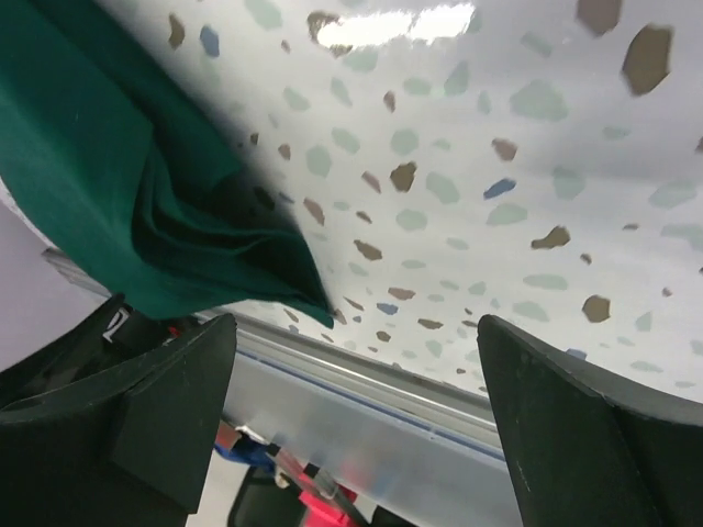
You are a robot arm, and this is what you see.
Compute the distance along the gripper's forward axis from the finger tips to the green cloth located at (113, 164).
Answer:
about 9.0 cm
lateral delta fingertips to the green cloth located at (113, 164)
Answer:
left: 11.8 cm
